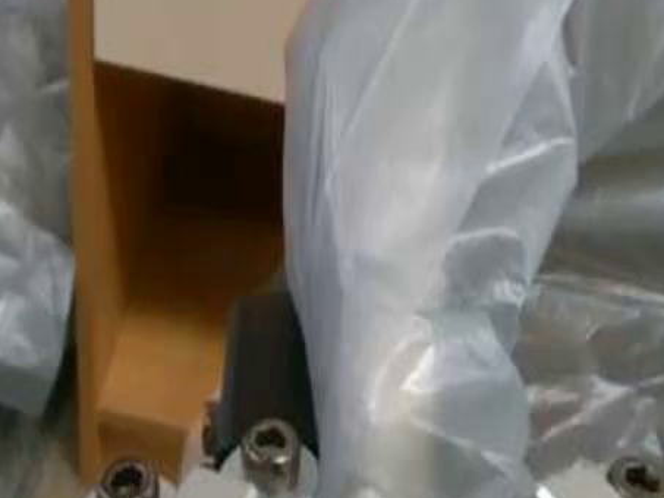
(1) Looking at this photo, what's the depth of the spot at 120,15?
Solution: approx. 13.9 in
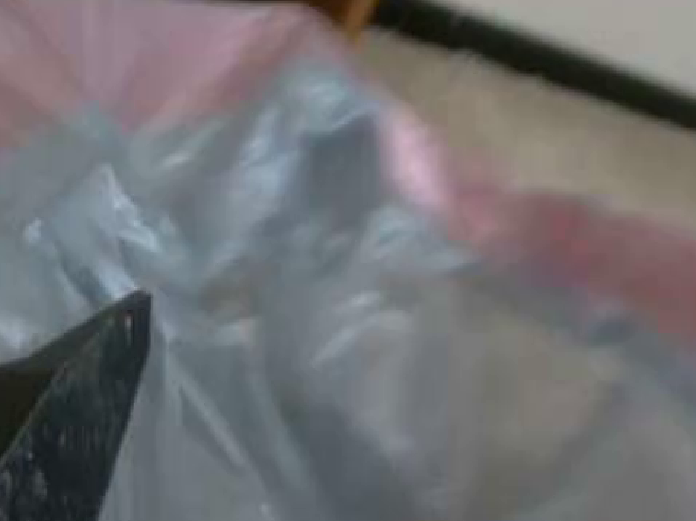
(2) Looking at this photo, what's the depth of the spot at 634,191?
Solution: approx. 42.0 in
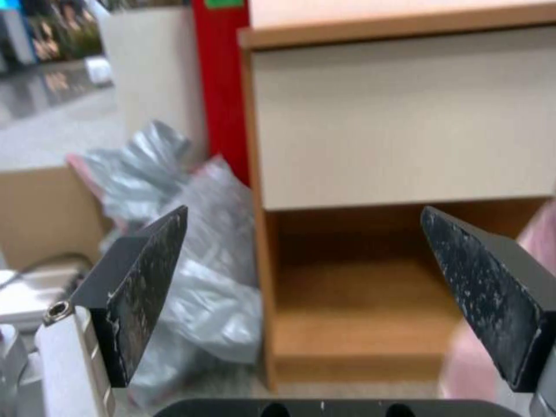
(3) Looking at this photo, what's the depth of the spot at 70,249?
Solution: approx. 29.6 in
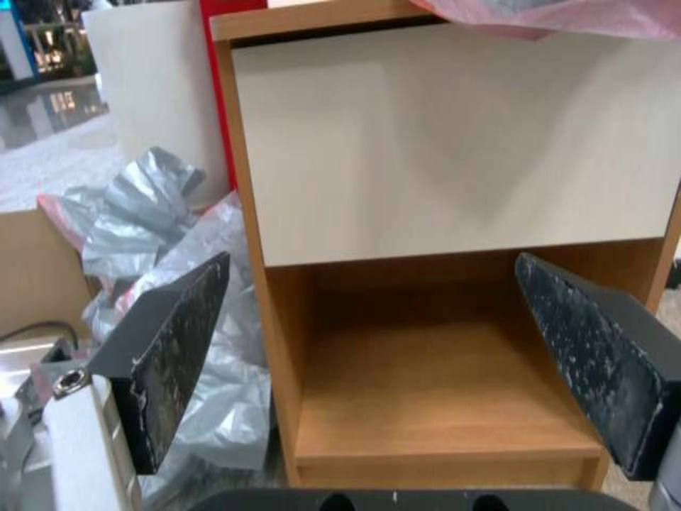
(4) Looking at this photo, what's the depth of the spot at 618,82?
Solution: approx. 10.3 in
